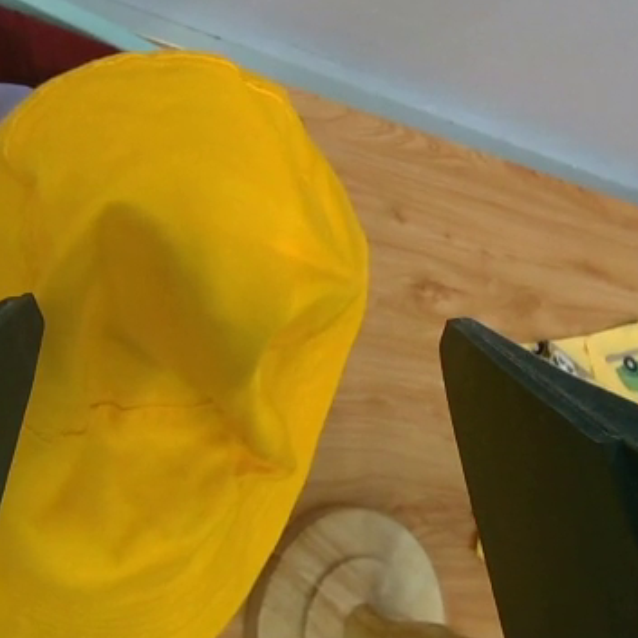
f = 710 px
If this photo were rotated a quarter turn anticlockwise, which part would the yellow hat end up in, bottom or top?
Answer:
Bottom
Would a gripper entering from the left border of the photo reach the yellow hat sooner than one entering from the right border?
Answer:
Yes
